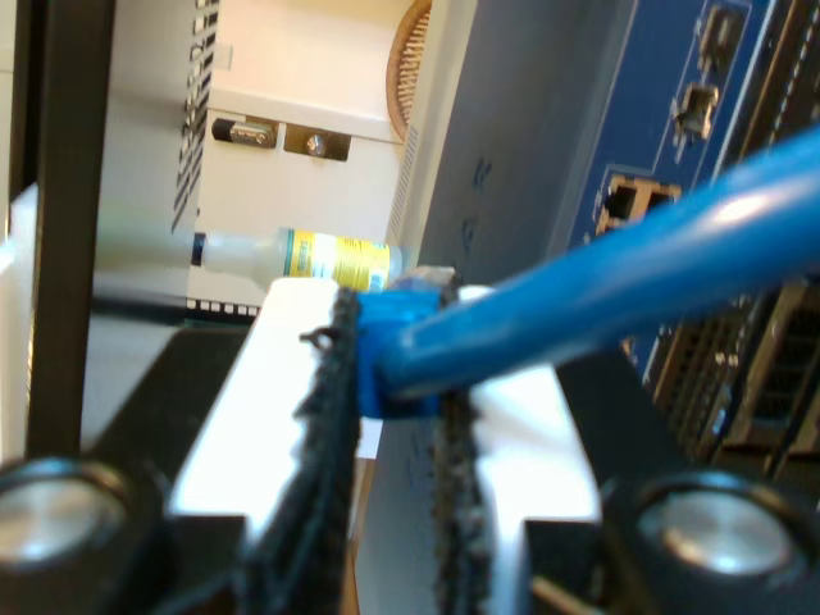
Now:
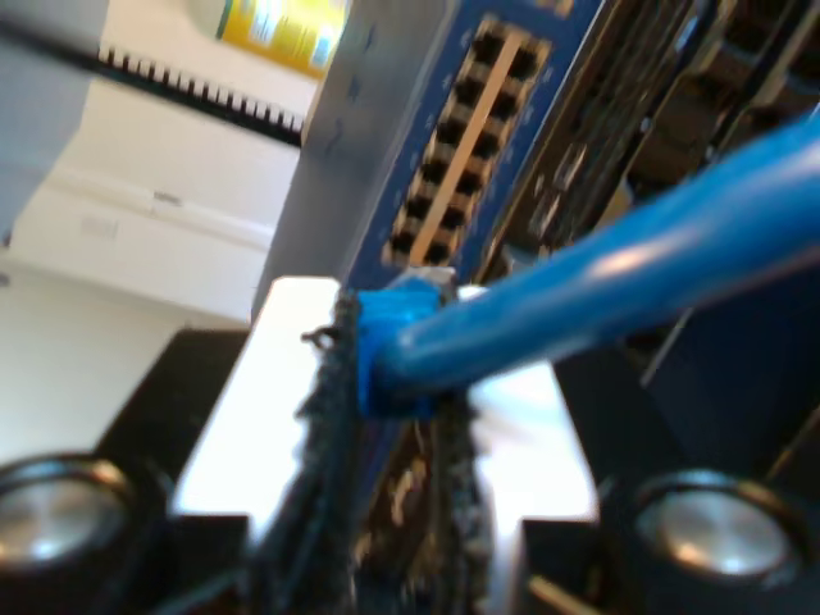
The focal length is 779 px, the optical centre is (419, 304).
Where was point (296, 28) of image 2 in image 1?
[355, 270]
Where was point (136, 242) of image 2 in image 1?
hidden
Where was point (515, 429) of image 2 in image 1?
moved
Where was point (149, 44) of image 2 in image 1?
[207, 217]
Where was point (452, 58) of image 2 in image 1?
hidden
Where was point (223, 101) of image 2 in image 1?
hidden
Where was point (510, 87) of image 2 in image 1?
hidden
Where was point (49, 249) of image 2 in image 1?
hidden
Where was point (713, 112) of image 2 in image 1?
[760, 458]
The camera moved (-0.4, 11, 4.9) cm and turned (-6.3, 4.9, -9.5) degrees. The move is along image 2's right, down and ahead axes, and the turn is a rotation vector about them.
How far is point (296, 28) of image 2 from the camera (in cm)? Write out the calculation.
Match in image 1: (355, 270)
Lens distortion: small
Without the rotation = (355, 270) rotated by (6.3, -4.9, 9.5) degrees = (300, 167)
Disparity in y = 167 - 28 = 139 px
Pixels from centre = 167 - 304 = -137 px
Depth = (focal length × move down - pixels from centre × move ahead) / disparity = (779 × 11 - (-137) × 4.9) / 139 = (8569 - (-671.3)) / 139 = 9240.3 / 139 = 66.5 cm
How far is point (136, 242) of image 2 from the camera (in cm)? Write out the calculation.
Match in image 1: hidden, so can't triangulate
Depth by eye ≈ 293.9 cm
